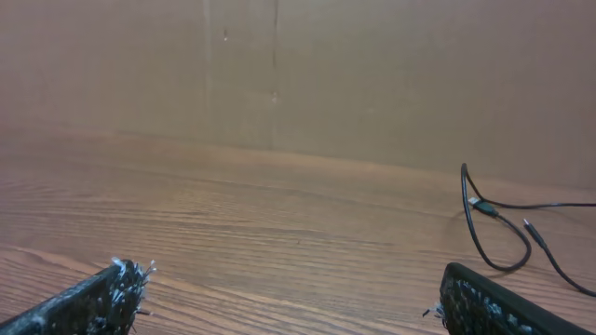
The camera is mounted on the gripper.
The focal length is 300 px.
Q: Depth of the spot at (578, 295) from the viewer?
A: approximately 33.1 centimeters
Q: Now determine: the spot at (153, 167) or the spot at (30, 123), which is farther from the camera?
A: the spot at (30, 123)
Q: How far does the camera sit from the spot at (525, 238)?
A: approximately 41.4 centimeters
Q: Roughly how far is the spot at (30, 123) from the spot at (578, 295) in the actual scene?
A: approximately 106.8 centimeters
